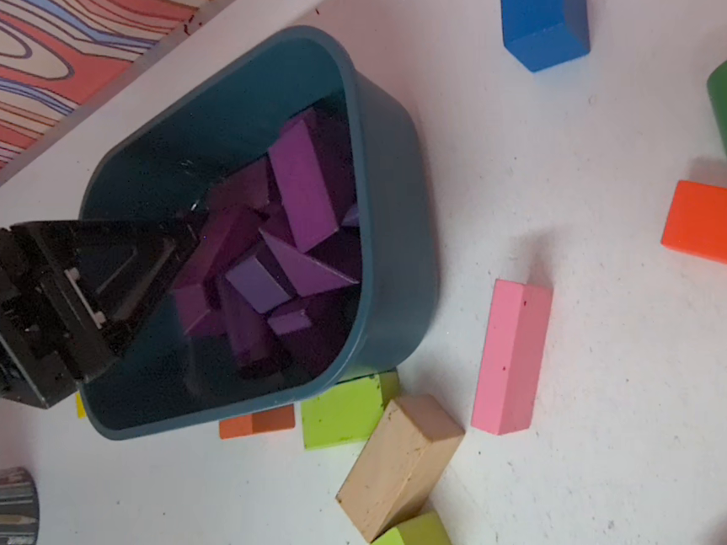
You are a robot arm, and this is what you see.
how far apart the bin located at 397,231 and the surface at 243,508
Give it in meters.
Straight line: 0.216 m.
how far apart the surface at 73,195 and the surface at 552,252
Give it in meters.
Straight line: 0.488 m.
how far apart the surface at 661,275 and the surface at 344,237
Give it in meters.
Straight line: 0.162 m.
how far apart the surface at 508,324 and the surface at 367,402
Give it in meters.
Straight line: 0.100 m.
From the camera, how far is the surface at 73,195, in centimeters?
Approximately 59.8 cm.
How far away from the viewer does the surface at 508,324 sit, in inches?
9.1 in.
